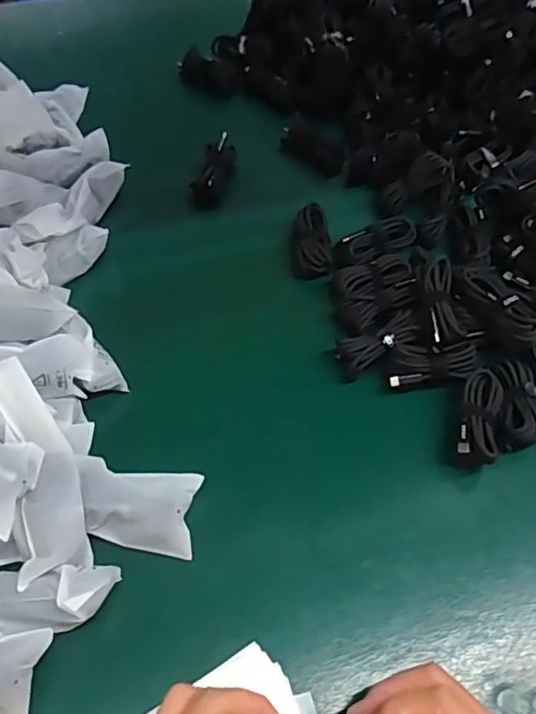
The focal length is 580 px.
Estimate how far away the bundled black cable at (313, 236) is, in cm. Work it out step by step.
Edges: (308, 203), (313, 279)
Actual span ≈ 7.4 cm
Span in the image = √((313 - 308)² + (279 - 203)²) = 76 px
Depth = focal length · actual span / span in the image = 580 · 7.4 / 76 = 56.5 cm
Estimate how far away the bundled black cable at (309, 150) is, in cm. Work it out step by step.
Edges: (283, 129), (343, 166)
Actual span ≈ 7.9 cm
Span in the image = √((343 - 283)² + (166 - 129)²) = 70 px
Depth = focal length · actual span / span in the image = 580 · 7.9 / 70 = 65.5 cm
